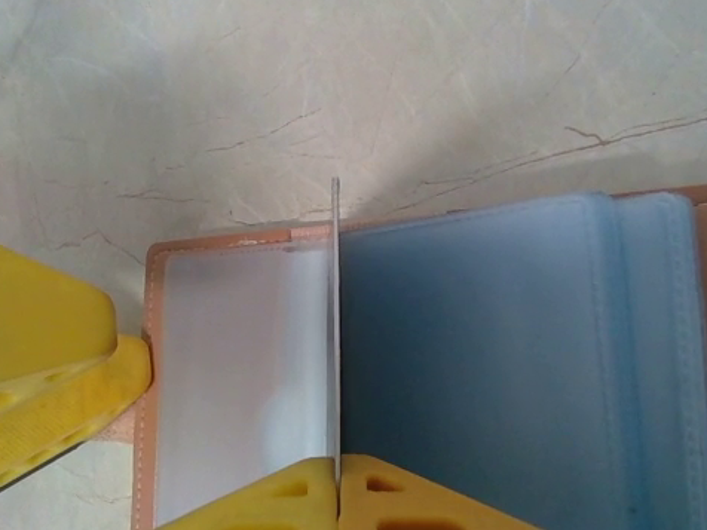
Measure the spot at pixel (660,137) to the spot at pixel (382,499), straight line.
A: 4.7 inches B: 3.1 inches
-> B
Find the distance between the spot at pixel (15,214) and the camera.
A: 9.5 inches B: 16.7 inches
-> A
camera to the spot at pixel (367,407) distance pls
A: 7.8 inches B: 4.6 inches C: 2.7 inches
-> B
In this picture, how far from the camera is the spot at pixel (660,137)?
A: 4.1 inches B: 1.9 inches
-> A
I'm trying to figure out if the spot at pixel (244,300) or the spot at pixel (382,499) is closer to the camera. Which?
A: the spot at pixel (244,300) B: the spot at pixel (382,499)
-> B
